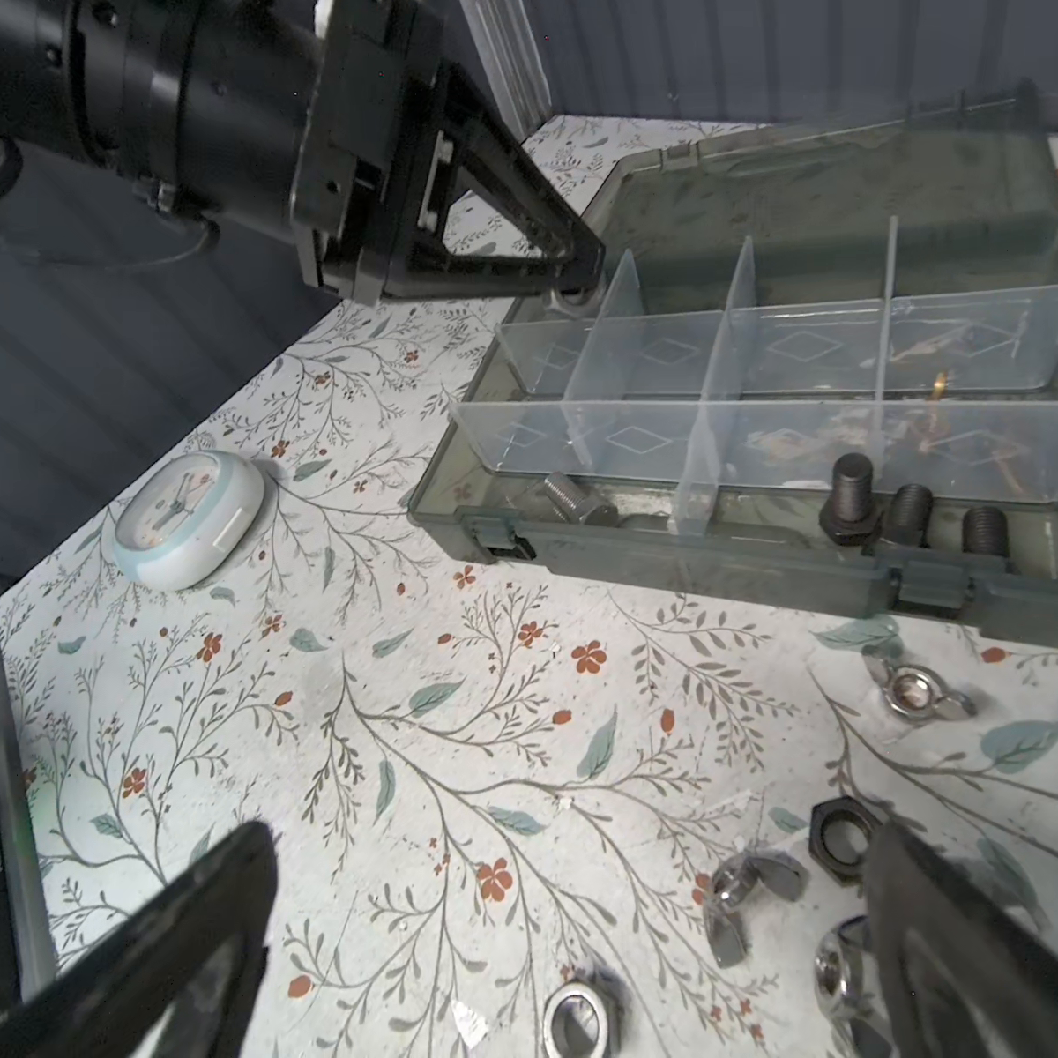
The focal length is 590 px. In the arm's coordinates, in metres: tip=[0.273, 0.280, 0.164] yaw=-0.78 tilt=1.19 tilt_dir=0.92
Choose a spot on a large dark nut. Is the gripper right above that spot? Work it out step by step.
Large dark nut: at (840, 861)
Going straight down, the gripper lands at: (711, 968)
Error right in the picture ≈ 0.048 m
Error up in the picture ≈ 0.025 m
Picture right, in the arm's axes = (cos(yaw), sin(yaw)) = (cos(-0.78), sin(-0.78)) = (0.711, -0.703)
Picture up, in the arm's axes = (-sin(yaw), cos(yaw)) = (0.703, 0.711)
Move = error right * picture right + error up * picture up = 0.048 * (0.711, -0.703) + 0.025 * (0.703, 0.711) = (0.052, -0.016) m
New position = tip + move = (0.273, 0.280) + (0.052, -0.016) = (0.325, 0.264) m
Length of the move = sqrt(0.052^2 + (-0.016)^2) = 0.054 m
Lined up (within 0.02 m)? 0.054 >= 0.02, so no
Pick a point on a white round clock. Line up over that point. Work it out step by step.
White round clock: at (187, 516)
Going straight down, the gripper lands at: (711, 968)
Error right in the picture ≈ -0.314 m
Error up in the picture ≈ 0.238 m
Picture right, in the arm's axes = (cos(yaw), sin(yaw)) = (cos(-0.78), sin(-0.78)) = (0.711, -0.703)
Picture up, in the arm's axes = (-sin(yaw), cos(yaw)) = (0.703, 0.711)
Move = error right * picture right + error up * picture up = -0.314 * (0.711, -0.703) + 0.238 * (0.703, 0.711) = (-0.056, 0.390) m
New position = tip + move = (0.273, 0.280) + (-0.056, 0.390) = (0.217, 0.670) m
Length of the move = sqrt((-0.056)^2 + 0.390^2) = 0.394 m
Lined up to begin with (within 0.02 m)? 0.394 >= 0.02, so no
